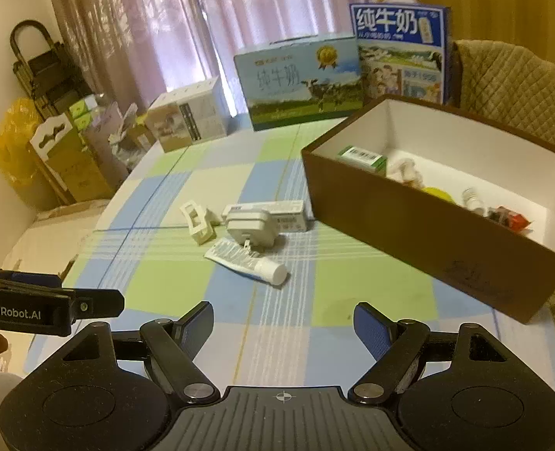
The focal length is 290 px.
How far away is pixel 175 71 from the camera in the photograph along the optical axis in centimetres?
148.4

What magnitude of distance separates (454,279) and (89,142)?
4.545 feet

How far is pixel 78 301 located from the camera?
0.442 ft

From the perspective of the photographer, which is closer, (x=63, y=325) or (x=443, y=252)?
(x=63, y=325)

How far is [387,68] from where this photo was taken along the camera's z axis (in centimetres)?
57.3

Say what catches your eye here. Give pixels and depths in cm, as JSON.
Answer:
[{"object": "green-edged packet", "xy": [363, 157], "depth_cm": 32.3}]

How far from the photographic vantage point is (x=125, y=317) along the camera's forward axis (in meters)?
0.373

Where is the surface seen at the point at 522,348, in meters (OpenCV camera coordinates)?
(0.275, 0.135, 0.217)

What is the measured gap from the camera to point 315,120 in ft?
2.204

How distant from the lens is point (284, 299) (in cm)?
34.9

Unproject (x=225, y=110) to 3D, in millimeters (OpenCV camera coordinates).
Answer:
(-139, -307, 723)

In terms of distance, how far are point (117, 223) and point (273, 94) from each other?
1.470 ft

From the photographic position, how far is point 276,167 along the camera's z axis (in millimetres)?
560

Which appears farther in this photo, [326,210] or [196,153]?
[196,153]

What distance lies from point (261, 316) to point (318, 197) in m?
0.175

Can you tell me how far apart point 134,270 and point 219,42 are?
1.413m

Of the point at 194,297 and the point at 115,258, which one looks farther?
the point at 115,258

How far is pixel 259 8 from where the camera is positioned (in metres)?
1.211
